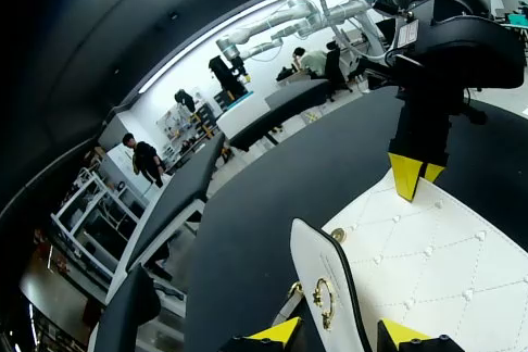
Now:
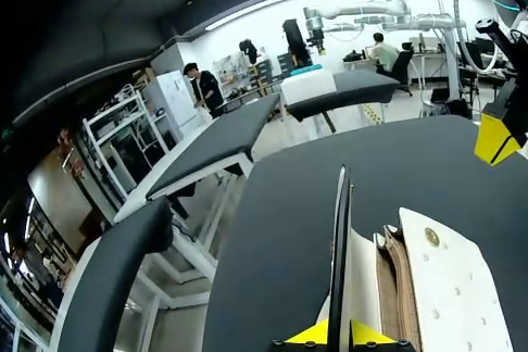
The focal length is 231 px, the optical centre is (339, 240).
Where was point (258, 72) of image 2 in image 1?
[200, 118]
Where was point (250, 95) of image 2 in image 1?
[199, 142]
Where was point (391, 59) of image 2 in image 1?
[321, 63]
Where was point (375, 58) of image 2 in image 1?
[305, 67]
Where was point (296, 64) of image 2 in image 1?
[233, 99]
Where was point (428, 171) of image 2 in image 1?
[365, 146]
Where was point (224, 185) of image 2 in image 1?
[198, 236]
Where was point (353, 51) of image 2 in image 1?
[283, 68]
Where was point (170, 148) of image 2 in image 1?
[139, 217]
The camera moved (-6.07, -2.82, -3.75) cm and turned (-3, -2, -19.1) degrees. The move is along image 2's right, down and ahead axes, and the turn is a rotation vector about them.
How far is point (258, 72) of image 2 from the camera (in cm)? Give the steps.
Match in image 1: (200, 118)
Lens distortion: too large to triangulate
Estimated depth ≈ 361.8 cm
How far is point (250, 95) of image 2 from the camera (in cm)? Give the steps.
Match in image 1: (199, 142)
Lens distortion: too large to triangulate
Estimated depth ≈ 402.5 cm
